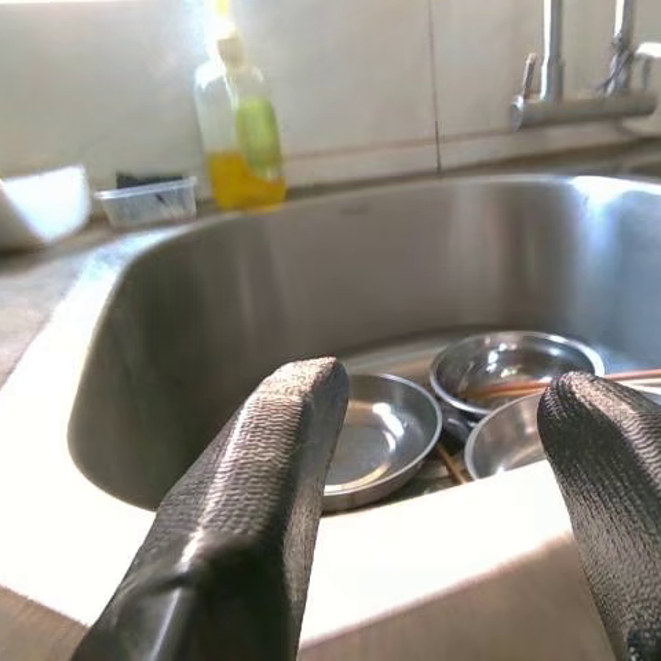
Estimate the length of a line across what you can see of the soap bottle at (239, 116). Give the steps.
Physical span ≈ 6.7 cm
Edge pixels: (200, 125), (273, 110)
Span in the image = √((273 − 200)² + (125 − 110)²) = 75 px
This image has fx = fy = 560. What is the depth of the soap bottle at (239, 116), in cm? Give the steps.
Depth = focal length × physical span ÷ span in the image = 560 × 6.7 ÷ 75 = 50.0 cm
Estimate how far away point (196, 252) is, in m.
0.477
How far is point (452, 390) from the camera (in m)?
0.530
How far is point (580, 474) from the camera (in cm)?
8.8
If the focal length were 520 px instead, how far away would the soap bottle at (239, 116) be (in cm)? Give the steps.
Depth = focal length × physical span ÷ span in the image = 520 × 6.7 ÷ 75 = 46.5 cm
